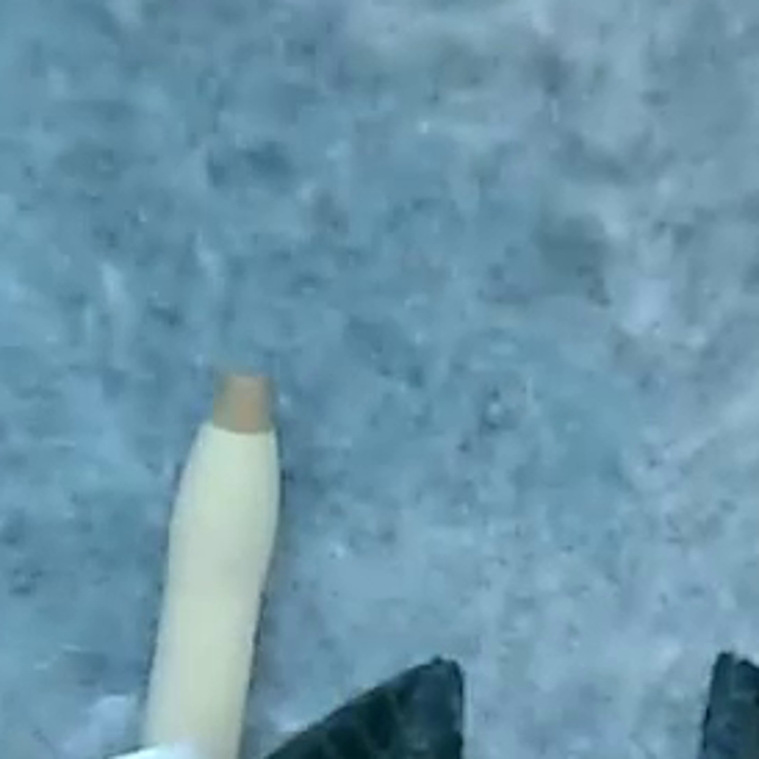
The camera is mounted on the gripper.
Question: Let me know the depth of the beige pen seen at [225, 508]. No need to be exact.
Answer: I'd say 13 centimeters.

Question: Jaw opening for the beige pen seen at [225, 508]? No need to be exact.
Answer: I'd estimate 1 centimeter.

